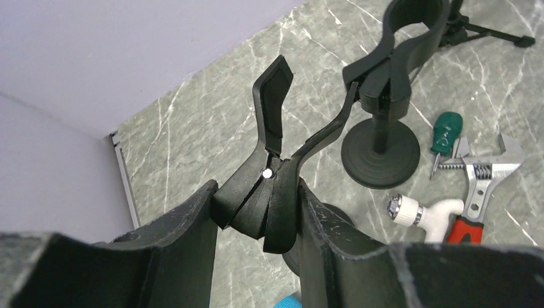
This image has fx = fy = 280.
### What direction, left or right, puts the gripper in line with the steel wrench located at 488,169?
Easy: right.

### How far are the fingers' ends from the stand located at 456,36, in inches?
15.3 inches away.

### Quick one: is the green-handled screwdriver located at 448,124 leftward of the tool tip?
No

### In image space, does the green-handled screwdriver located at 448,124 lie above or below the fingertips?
In the photo, the green-handled screwdriver located at 448,124 is above the fingertips.

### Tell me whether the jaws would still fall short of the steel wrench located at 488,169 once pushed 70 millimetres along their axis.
Yes

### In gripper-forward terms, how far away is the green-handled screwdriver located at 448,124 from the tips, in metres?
Around 0.187 metres to go.

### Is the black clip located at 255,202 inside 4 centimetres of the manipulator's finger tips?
Yes

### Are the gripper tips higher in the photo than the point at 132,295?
Yes.

